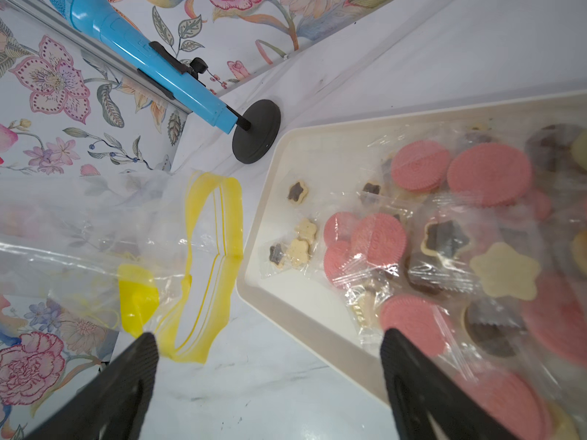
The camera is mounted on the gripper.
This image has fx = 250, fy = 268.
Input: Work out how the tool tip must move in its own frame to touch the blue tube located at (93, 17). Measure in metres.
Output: left: 0.192 m, then up: 0.145 m, then forward: 0.267 m
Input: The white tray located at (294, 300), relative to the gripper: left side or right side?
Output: right
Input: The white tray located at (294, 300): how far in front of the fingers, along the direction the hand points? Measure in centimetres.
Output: 14.7 cm
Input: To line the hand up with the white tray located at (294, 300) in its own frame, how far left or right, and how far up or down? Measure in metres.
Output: right: 0.031 m, then down: 0.122 m
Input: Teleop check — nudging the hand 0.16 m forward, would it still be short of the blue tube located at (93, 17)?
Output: yes
